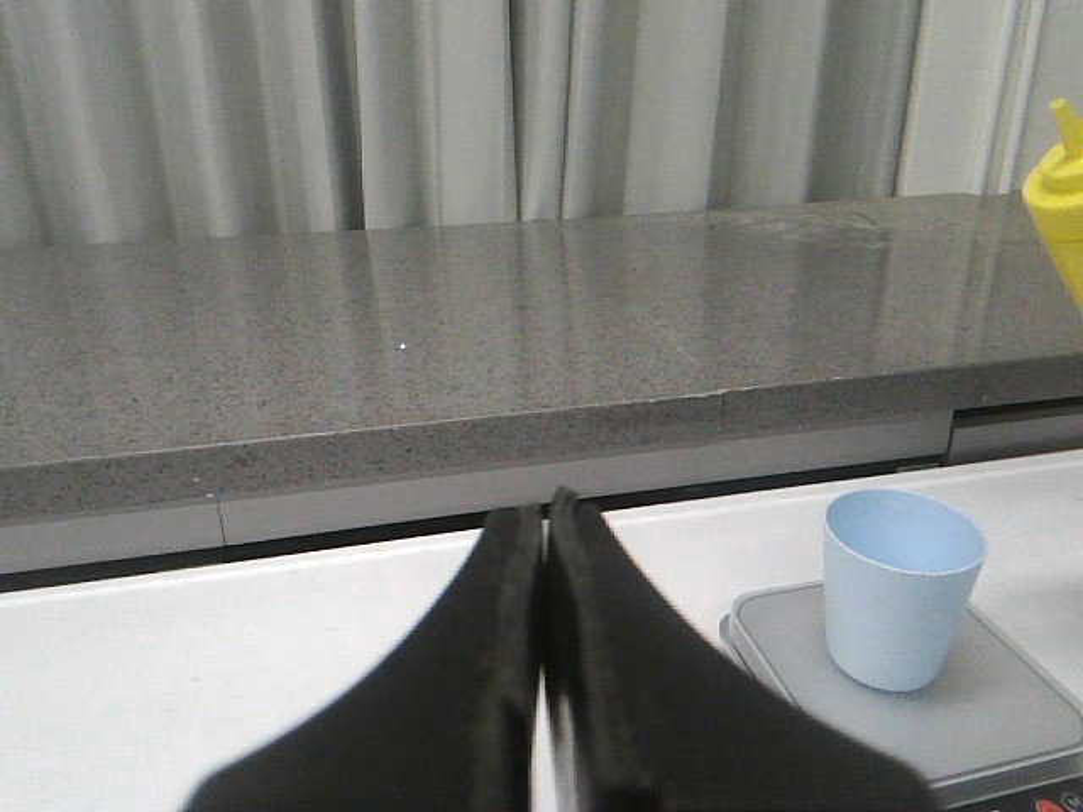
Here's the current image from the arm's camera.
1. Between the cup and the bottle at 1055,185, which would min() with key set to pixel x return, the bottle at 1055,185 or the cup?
The cup
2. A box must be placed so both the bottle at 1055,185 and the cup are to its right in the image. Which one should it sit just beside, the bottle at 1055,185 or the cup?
The cup
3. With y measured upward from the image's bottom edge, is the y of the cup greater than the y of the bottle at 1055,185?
No
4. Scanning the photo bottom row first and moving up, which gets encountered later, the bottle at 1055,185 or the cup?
The bottle
